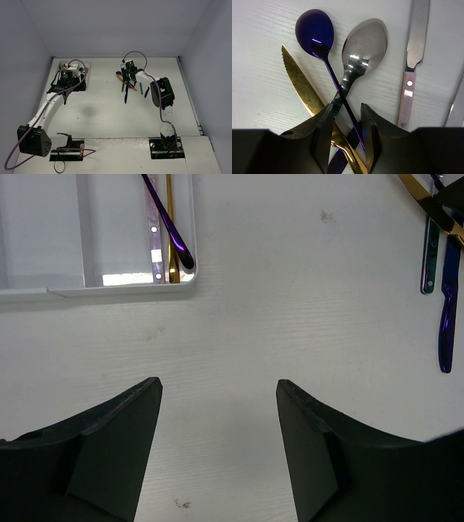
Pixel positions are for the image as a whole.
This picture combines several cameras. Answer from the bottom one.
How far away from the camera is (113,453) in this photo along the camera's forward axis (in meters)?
0.091

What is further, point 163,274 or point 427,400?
point 427,400

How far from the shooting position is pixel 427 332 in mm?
341

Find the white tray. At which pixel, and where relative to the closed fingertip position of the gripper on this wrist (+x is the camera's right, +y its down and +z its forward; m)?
[122, 288], offset (-0.097, -0.078, 0.122)

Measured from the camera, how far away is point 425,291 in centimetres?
33.6

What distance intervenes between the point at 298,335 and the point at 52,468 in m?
0.285

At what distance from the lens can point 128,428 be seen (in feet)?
0.342

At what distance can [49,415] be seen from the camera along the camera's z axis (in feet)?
0.929

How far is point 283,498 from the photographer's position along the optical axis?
1.056ft

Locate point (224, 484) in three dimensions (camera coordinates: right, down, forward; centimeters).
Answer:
(-0.5, 14.6, 31.1)

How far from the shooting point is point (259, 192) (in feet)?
1.000

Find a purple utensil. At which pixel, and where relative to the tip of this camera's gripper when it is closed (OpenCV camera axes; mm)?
(164, 217), offset (-58, -149, 128)

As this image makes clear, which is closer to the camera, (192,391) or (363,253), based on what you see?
(192,391)

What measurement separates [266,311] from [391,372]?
0.169 metres

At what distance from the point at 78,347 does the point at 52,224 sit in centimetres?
12.2

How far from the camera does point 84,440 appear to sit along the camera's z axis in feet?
0.241

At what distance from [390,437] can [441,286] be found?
14.15 inches

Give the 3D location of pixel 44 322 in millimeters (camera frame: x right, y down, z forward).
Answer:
(-184, -30, 280)

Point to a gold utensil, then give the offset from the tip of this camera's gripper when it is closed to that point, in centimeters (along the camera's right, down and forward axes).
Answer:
[173, 267], offset (-5.1, -10.3, 13.7)

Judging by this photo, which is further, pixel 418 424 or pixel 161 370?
pixel 418 424
